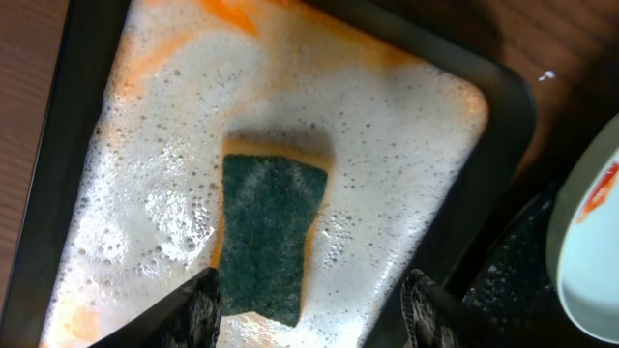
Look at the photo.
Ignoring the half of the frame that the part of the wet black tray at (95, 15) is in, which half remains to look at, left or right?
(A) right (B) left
(A) right
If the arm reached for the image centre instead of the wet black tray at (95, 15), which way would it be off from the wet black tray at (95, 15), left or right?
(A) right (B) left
(A) right
